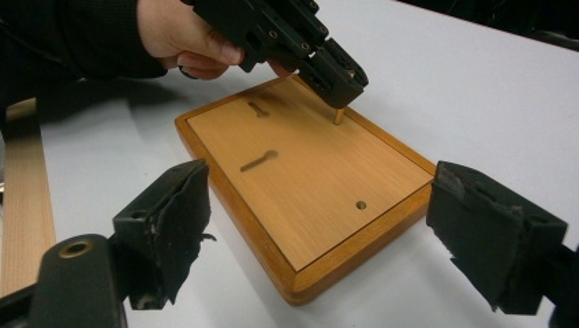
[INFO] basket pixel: not in this picture
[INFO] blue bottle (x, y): can't see any blue bottle
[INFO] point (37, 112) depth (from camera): 29.5 cm
